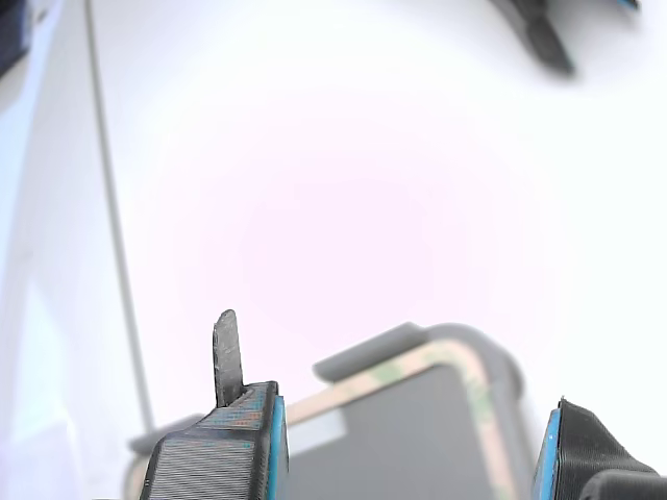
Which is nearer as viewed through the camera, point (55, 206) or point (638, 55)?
point (638, 55)

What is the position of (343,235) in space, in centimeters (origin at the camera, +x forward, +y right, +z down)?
(44.2, -0.1, -1.9)

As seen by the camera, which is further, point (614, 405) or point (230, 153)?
point (230, 153)

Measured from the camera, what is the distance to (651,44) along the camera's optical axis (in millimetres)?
379

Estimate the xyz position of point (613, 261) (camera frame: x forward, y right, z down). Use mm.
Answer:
(366, 145, -3)

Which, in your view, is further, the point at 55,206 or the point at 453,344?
the point at 55,206

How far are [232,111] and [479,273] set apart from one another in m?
0.223

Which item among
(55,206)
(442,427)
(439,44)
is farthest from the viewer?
(55,206)

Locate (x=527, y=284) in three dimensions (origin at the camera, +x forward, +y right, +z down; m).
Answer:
(0.385, 0.100, 0.010)

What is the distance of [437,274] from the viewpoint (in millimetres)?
410

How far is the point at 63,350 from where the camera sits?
525mm

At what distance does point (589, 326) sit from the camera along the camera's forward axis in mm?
364

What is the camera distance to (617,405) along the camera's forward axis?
34.7cm

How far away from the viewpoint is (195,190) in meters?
0.504

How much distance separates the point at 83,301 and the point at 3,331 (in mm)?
113

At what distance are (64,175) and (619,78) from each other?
1.486 ft

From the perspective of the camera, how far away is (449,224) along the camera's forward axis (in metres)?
0.413

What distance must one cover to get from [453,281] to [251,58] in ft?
0.772

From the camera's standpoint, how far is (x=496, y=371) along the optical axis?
326 mm

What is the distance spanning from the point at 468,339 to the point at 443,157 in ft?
0.437

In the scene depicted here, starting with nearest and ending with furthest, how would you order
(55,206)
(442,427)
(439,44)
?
(442,427) → (439,44) → (55,206)

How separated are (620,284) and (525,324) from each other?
5.8 centimetres

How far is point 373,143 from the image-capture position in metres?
0.448
